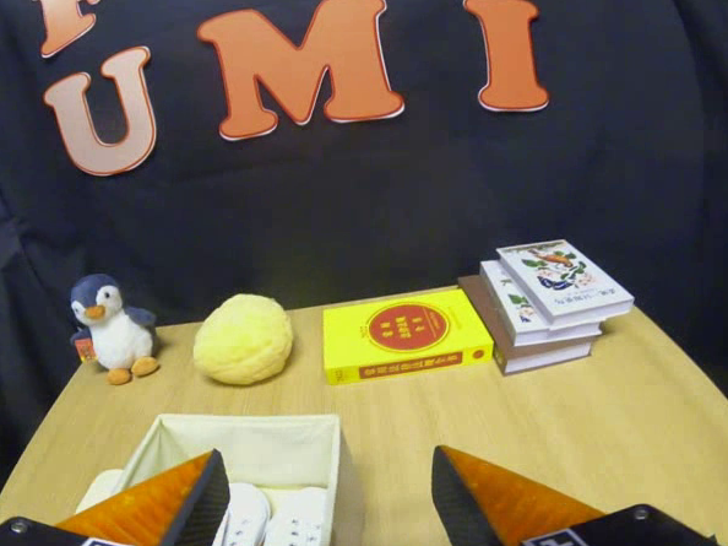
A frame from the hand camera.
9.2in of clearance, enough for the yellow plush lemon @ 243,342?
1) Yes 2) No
1
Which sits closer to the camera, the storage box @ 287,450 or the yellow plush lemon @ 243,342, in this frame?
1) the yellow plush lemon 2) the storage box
2
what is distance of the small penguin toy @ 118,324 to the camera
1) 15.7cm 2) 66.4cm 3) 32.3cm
2
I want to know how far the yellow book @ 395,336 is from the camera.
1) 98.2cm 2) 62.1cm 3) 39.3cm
2
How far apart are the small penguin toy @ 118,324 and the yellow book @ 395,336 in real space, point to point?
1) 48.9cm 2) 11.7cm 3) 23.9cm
1
